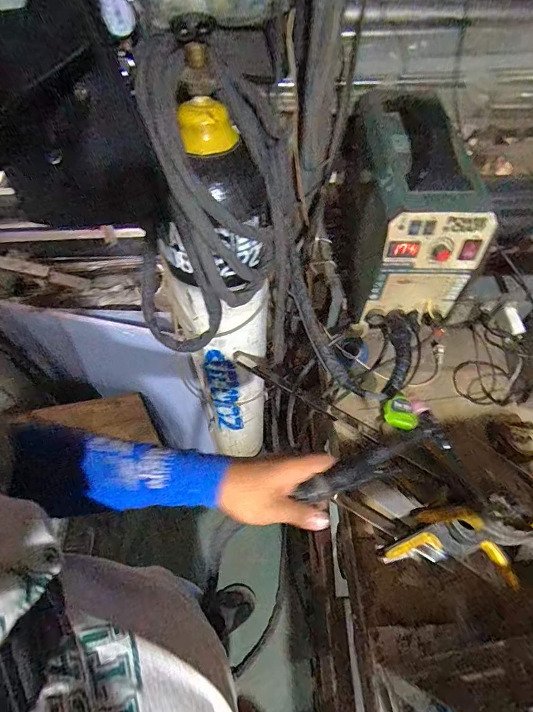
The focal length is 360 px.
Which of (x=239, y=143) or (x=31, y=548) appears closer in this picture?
(x=31, y=548)

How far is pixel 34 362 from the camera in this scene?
1099 millimetres

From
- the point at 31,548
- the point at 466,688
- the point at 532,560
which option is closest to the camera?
the point at 31,548

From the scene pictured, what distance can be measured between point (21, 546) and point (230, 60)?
2.539 feet

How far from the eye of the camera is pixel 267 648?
3.783ft

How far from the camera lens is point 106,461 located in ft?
1.227

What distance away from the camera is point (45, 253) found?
1225 mm

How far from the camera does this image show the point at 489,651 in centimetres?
53.0

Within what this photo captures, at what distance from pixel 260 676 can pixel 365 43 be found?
163.4 cm

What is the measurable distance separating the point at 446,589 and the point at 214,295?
646 mm

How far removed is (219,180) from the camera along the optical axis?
0.570 metres

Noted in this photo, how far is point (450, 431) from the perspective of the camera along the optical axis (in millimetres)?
727

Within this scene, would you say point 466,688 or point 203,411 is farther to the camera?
point 203,411

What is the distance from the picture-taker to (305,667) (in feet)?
3.626

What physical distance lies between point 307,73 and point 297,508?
74.0 centimetres

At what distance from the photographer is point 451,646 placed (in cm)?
54.6

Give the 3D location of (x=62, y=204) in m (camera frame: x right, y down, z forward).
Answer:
(-0.642, -0.477, 1.132)

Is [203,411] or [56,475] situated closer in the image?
[56,475]

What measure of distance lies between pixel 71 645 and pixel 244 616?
1.160 m

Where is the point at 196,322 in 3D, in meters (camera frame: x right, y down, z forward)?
(-0.154, -0.073, 0.787)

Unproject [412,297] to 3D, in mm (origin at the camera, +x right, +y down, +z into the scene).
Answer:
(249, -99, 614)

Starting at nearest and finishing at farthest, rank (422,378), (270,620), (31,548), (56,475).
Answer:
(31,548) → (56,475) → (422,378) → (270,620)

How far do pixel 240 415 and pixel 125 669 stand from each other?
89.7 cm
